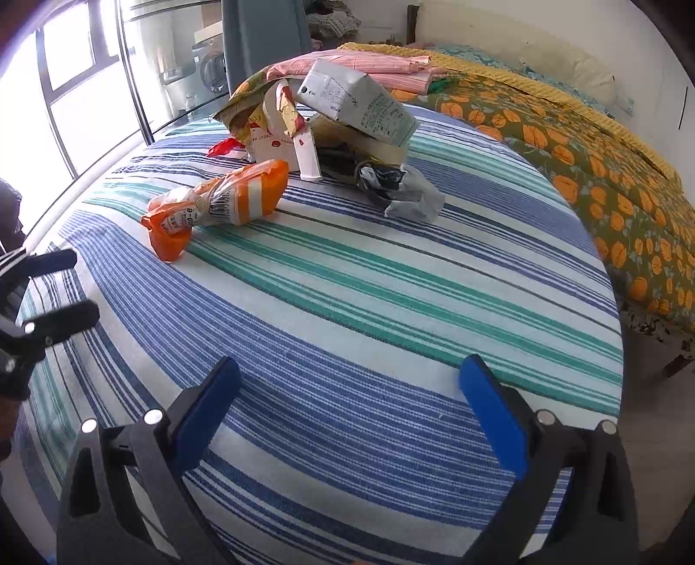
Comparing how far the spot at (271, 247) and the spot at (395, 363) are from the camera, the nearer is the spot at (395, 363).
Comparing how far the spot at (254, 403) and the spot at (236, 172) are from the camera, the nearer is the spot at (254, 403).
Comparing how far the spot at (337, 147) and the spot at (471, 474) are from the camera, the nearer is the spot at (471, 474).
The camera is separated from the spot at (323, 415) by 0.101 m.
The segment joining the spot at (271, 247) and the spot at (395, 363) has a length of 0.101 m.
